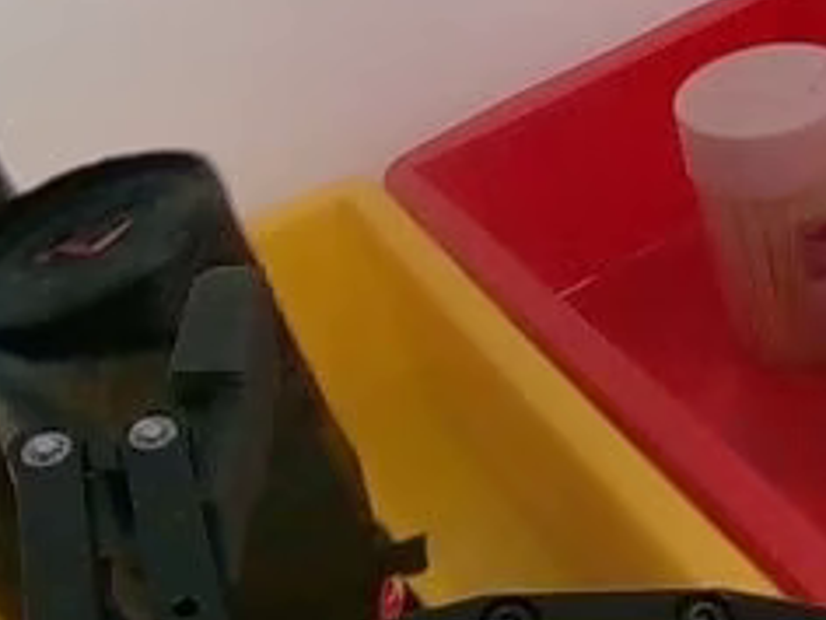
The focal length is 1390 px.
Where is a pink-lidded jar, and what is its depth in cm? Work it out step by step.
Location: (768, 113)
Edges: (760, 45), (804, 358)
Span in pixels = sqrt((804 - 760)^2 + (358 - 45)^2) = 316 px
Actual span: about 8.8 cm
Depth = focal length * actual span / span in pixels = 1390 * 8.8 / 316 = 38.7 cm
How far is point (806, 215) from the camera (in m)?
0.362
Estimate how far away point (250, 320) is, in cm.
16.1
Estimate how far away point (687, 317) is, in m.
0.427
